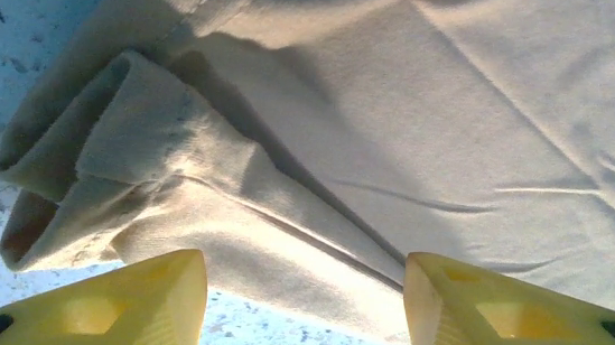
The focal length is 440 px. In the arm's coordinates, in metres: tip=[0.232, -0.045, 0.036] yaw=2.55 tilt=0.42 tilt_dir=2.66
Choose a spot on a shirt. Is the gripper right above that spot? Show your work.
Shirt: pixel (443, 70)
Going straight down, the gripper lands at: (271, 218)
Offset right in the image ≈ 0.053 m
Offset up in the image ≈ 0.031 m
Image right, in the arm's axes = (cos(yaw), sin(yaw)) = (cos(2.55), sin(2.55)) = (-0.830, 0.558)
Image up, in the arm's axes = (-sin(yaw), cos(yaw)) = (-0.558, -0.830)
Move = offset right × image right + offset up × image up = 0.053 × (-0.830, 0.558) + 0.031 × (-0.558, -0.830) = (-0.061, 0.004) m
Target = tip + move = (0.232, -0.045) + (-0.061, 0.004) = (0.171, -0.041) m
Distance to move = √((-0.061)² + 0.004²) = 0.061 m
Lined up (within 0.02 m)? 0.061 ≥ 0.02, so no
